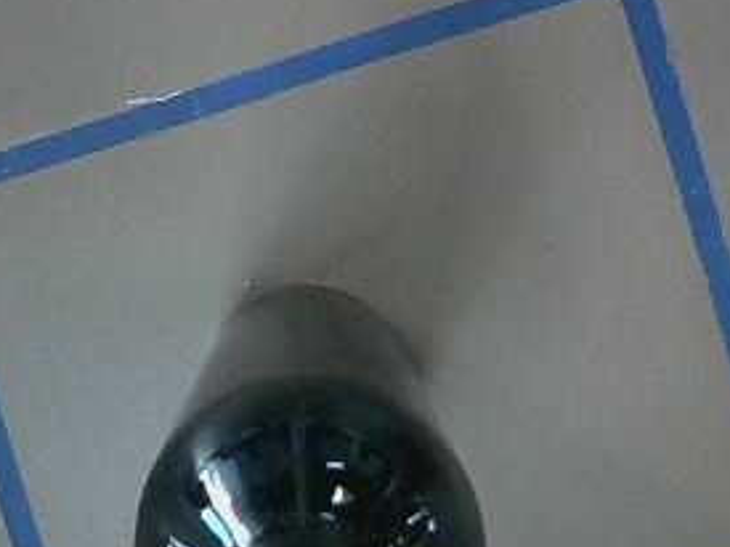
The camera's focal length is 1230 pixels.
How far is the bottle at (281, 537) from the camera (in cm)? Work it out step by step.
Real span ≈ 6.9 cm
Edges: (136, 537), (481, 537)
Apparent span = 481 − 136 = 345 px
Depth = focal length × real span / apparent span = 1230 × 6.9 / 345 = 24.6 cm
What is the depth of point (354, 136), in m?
0.40
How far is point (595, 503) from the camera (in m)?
0.39
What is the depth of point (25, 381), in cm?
40.9
